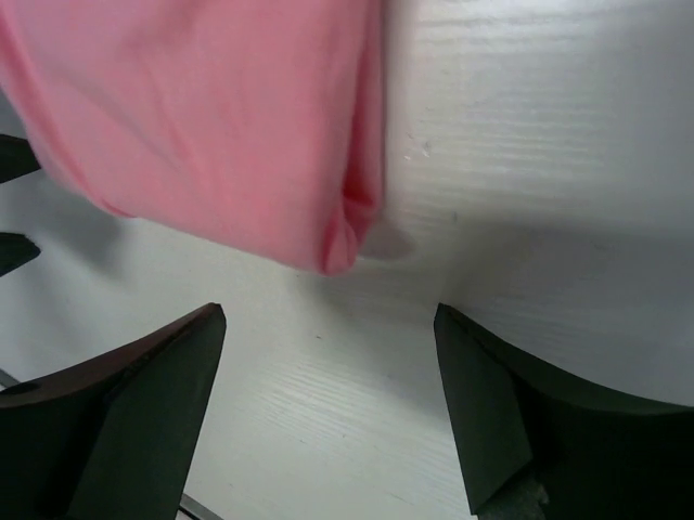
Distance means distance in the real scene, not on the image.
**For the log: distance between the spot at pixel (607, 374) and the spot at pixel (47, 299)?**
43 cm

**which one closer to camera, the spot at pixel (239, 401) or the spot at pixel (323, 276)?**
the spot at pixel (323, 276)

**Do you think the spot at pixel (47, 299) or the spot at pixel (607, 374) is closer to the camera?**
the spot at pixel (607, 374)

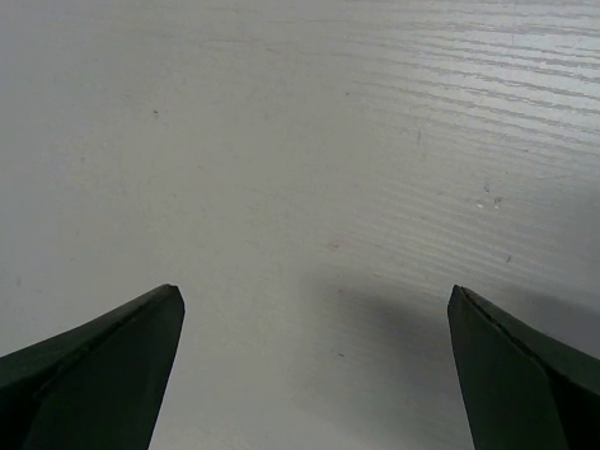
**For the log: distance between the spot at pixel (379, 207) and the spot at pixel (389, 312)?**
5 cm

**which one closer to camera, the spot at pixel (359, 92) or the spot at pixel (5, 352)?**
the spot at pixel (359, 92)

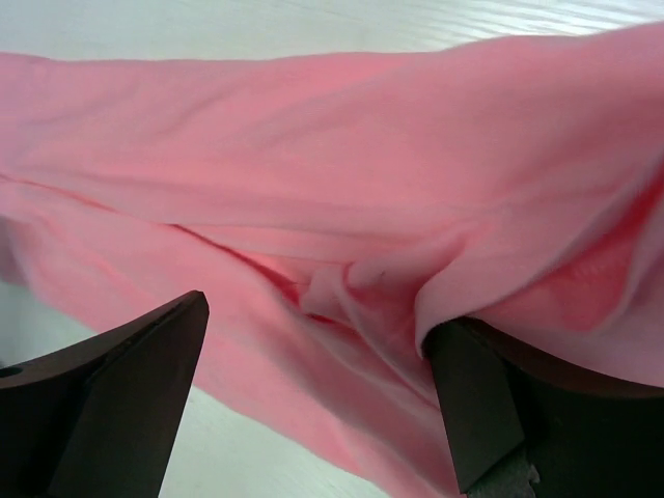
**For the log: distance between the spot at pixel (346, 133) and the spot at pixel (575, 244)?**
9 cm

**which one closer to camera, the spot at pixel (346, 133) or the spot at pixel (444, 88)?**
the spot at pixel (444, 88)

